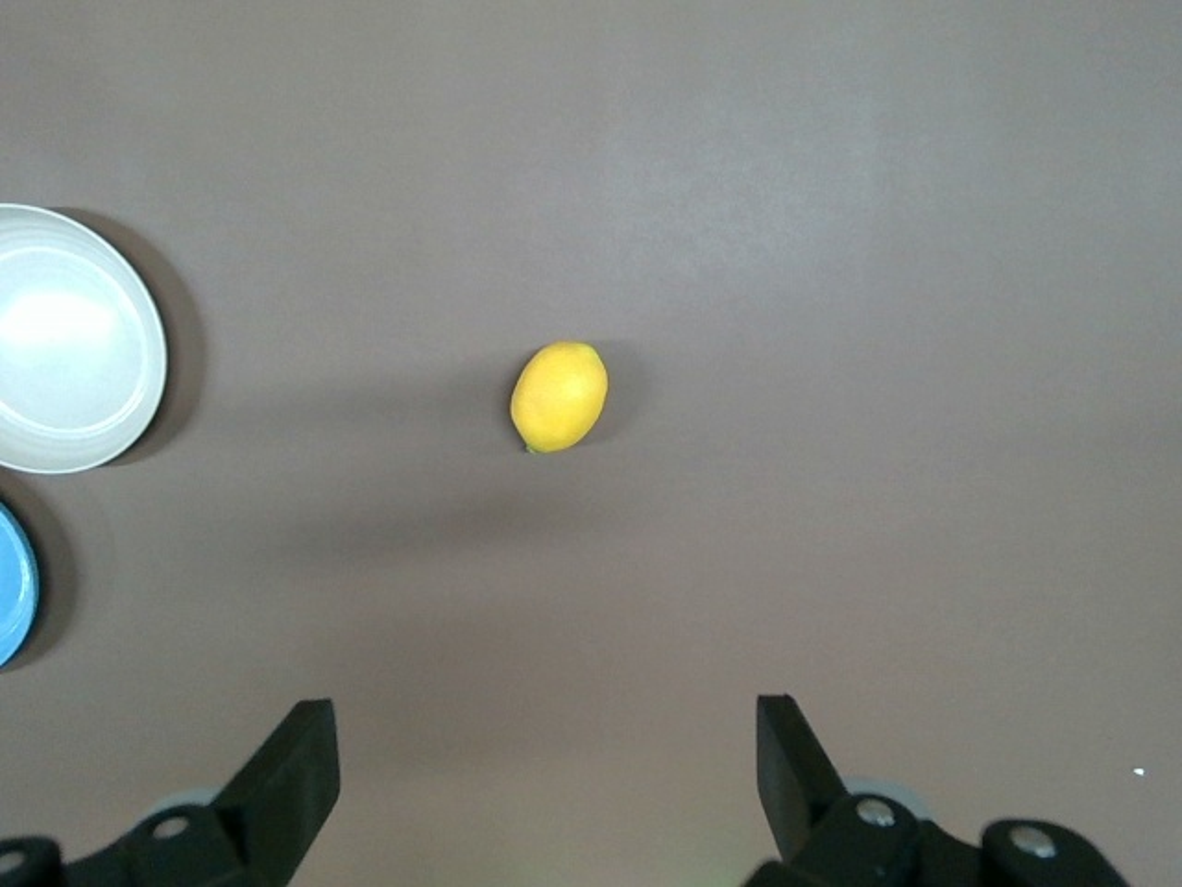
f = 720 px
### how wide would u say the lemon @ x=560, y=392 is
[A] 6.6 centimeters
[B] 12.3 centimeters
[A] 6.6 centimeters

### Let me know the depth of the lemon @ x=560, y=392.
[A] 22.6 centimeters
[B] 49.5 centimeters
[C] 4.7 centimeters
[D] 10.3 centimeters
[B] 49.5 centimeters

